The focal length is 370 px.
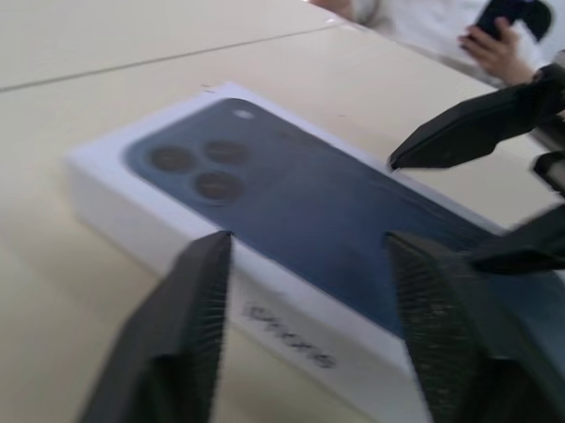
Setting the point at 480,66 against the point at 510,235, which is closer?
the point at 510,235

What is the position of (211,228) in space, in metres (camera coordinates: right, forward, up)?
(-0.023, 0.121, -0.006)

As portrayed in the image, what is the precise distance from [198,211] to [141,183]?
0.024 meters

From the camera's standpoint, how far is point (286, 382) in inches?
4.78

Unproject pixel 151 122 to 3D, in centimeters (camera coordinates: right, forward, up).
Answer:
(-5.6, 15.7, 3.8)

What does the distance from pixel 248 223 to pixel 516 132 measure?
13.1 centimetres

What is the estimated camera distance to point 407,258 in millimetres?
92

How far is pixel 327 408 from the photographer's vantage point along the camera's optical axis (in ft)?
0.390

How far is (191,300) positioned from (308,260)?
5.9 centimetres

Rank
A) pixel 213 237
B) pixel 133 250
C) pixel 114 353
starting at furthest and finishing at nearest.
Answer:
pixel 133 250 > pixel 213 237 > pixel 114 353

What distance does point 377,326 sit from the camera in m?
0.108

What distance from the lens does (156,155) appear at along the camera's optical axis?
0.461 ft

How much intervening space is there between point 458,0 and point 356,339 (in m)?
1.015

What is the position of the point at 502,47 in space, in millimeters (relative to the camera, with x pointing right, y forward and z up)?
(482, 811, 361)

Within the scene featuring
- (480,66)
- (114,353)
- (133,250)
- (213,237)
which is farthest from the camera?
(480,66)

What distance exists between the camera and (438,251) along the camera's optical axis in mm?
86

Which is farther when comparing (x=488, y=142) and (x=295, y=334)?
(x=488, y=142)

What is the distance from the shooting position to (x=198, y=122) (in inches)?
6.58

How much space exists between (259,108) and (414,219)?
96 mm

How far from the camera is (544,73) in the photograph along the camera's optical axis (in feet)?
0.508

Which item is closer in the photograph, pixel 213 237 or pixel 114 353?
pixel 114 353

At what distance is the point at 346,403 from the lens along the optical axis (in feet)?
0.402
